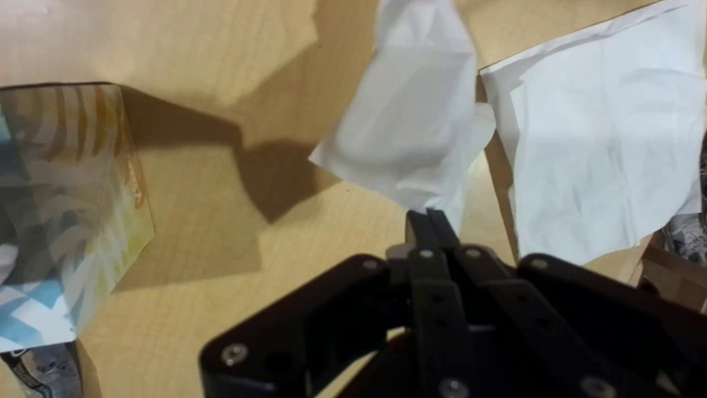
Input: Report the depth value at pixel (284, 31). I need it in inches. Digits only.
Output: 11.1
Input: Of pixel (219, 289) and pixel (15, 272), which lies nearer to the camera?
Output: pixel (15, 272)
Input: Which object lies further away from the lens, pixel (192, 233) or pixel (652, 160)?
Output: pixel (652, 160)
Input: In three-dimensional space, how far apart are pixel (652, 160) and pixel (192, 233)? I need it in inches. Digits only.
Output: 15.7
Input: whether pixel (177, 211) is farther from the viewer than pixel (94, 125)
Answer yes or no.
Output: yes
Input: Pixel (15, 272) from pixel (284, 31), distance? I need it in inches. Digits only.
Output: 8.2
